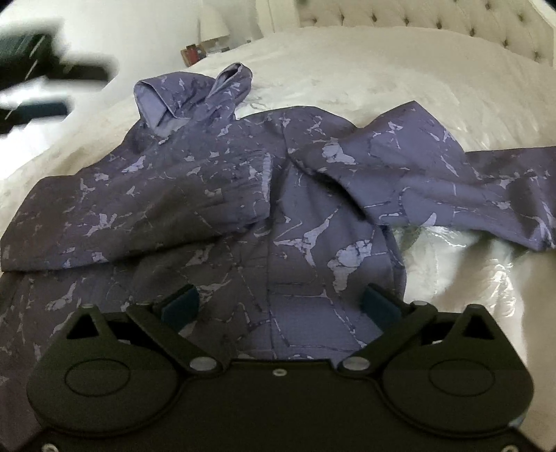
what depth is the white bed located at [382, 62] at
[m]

0.463 m.

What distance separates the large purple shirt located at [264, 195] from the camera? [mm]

189 mm.

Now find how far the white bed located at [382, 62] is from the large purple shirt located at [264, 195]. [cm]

50.8 cm.

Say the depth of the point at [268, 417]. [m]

0.041 m.

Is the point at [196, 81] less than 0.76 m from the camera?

Yes.

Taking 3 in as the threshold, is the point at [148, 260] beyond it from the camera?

Yes.

